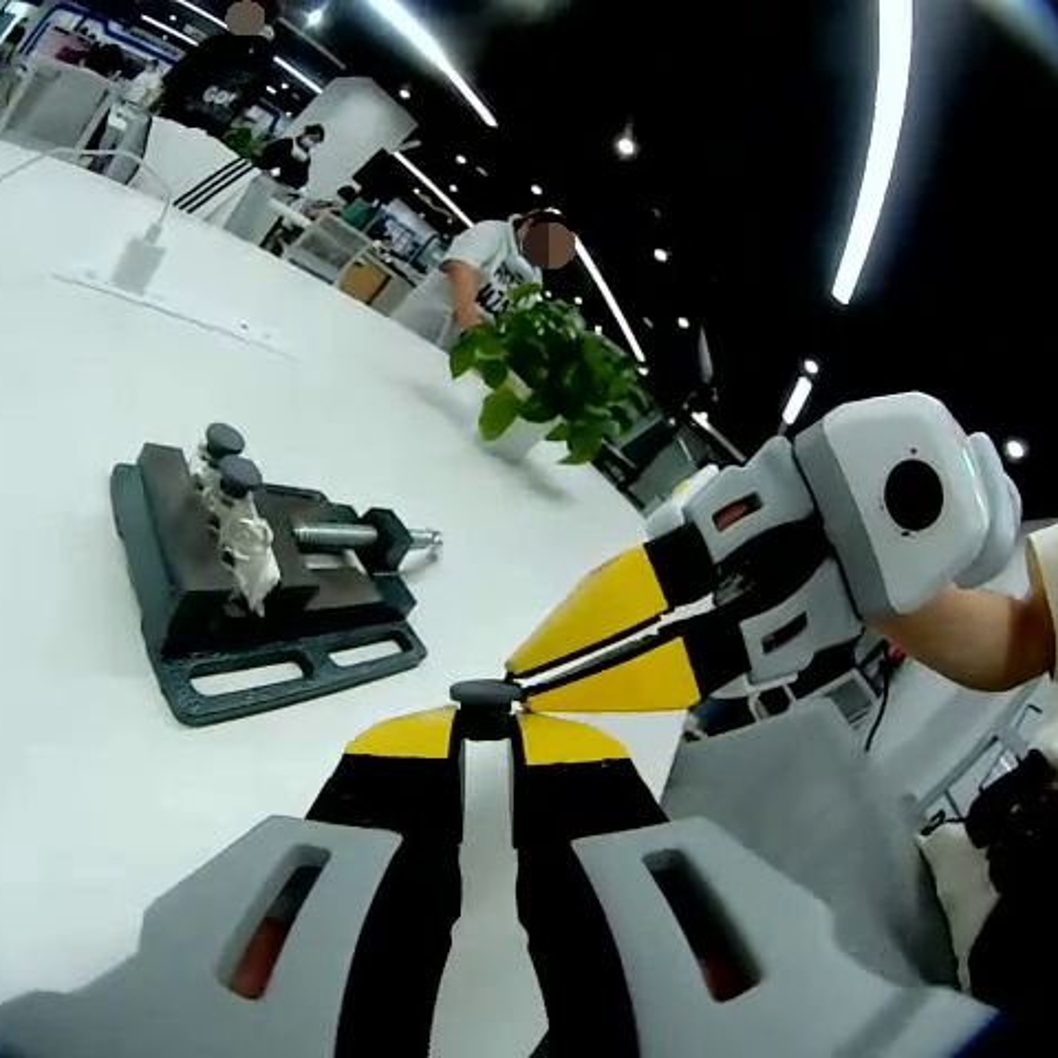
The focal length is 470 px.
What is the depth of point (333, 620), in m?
0.213
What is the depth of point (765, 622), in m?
0.125
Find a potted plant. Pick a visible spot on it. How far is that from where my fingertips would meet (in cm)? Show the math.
Where the fingertips would meet: at (491, 735), depth ≈ 11.6 cm
Potted plant: at (560, 384), depth ≈ 75.1 cm
Ahead = object depth - fingertip depth = 75.1 - 11.6 = 63.5 cm
Right of the fingertips ≈ 13.4 cm
Down from the fingertips ≈ -27.8 cm
Distance = √(ahead² + right² + down²) = √(63.5² + 13.4² + (-27.8)²) = 70.6 cm
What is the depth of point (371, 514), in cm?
26.3
